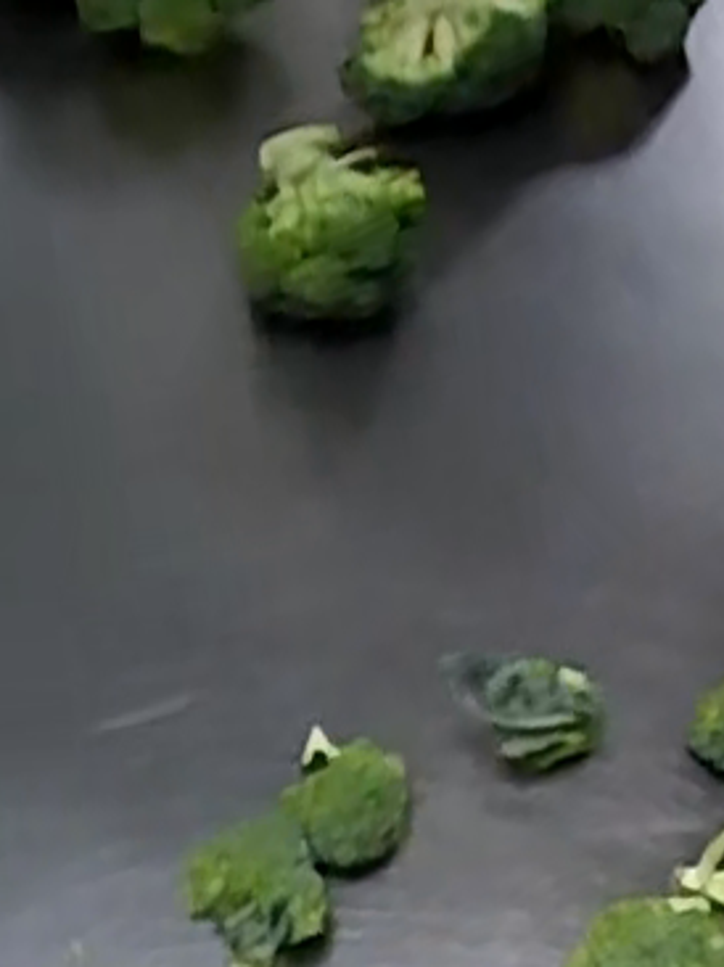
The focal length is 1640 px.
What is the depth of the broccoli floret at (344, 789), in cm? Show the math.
Opposite edges: (321, 726), (321, 866)
Physical size ≈ 6.4 cm
Size in the image = 866 - 726 = 140 px
Distance from the camera = focal length × physical size / size in the image = 1640 × 6.4 / 140 = 75.0 cm
